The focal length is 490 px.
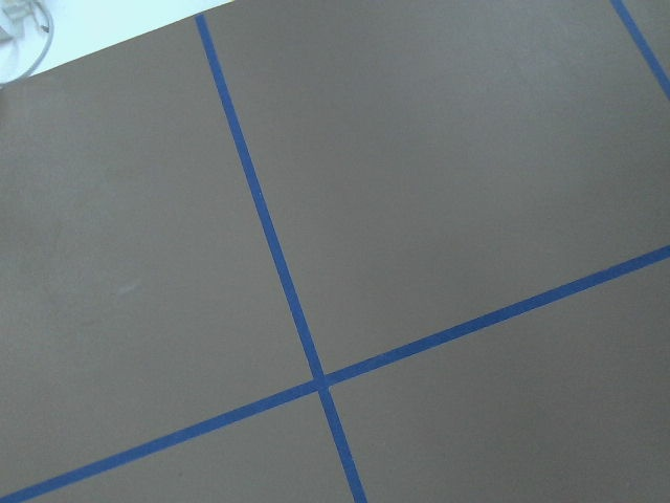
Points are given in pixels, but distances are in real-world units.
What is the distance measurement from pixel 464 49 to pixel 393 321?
0.918 ft

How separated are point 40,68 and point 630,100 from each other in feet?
1.980

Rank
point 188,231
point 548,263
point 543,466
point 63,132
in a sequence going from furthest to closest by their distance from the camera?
point 63,132, point 188,231, point 548,263, point 543,466

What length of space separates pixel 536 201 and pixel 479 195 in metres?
0.051

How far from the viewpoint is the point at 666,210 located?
43.7cm

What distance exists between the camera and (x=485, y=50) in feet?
1.587

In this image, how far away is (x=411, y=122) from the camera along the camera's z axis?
473mm

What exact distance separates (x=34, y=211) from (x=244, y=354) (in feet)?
0.853

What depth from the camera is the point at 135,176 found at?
19.02 inches

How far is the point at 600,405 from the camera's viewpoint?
0.406 metres

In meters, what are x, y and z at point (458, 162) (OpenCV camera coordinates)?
(0.117, -0.086, 0.461)

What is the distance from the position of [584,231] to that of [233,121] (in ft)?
1.147

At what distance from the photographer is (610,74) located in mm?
469

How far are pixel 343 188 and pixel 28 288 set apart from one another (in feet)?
1.043

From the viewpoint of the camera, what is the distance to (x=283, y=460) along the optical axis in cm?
41.5

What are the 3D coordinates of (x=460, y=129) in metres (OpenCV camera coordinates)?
(0.120, -0.119, 0.468)

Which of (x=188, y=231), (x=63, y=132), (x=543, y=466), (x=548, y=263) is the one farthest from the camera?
(x=63, y=132)

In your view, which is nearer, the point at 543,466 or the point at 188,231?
the point at 543,466

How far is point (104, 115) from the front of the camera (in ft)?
1.641

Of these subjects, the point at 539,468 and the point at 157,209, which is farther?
the point at 157,209

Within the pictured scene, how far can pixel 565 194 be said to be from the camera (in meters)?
0.447

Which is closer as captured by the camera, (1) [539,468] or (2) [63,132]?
(1) [539,468]

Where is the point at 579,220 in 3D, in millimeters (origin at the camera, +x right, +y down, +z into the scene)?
(222, -30, 441)
